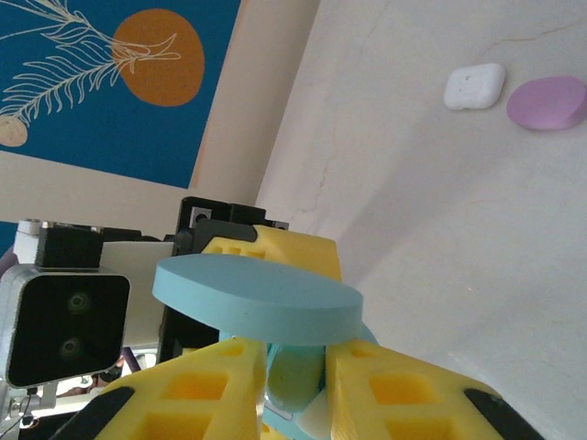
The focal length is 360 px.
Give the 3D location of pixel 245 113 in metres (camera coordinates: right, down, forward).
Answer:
(-0.094, -0.219, 0.747)

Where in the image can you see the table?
(440, 230)

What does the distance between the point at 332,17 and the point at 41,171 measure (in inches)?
22.70

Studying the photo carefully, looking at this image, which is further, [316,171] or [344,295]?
[316,171]

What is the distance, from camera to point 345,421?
0.063 metres

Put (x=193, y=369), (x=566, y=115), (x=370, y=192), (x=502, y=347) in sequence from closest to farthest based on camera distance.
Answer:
(x=193, y=369) → (x=566, y=115) → (x=502, y=347) → (x=370, y=192)

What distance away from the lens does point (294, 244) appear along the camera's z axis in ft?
0.435

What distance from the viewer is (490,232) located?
0.345 m

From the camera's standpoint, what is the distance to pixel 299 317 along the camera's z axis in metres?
0.072

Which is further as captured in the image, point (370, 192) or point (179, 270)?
point (370, 192)

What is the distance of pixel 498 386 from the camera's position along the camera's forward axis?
1.041 feet

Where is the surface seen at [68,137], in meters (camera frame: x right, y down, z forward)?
(-0.385, -0.141, 0.616)

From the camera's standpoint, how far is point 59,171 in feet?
2.062

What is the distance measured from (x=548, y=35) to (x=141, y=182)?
653 millimetres

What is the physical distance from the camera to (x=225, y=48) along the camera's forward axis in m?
0.683

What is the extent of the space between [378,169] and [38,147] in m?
0.560

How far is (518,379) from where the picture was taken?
1.001 ft

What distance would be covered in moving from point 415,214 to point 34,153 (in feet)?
2.026
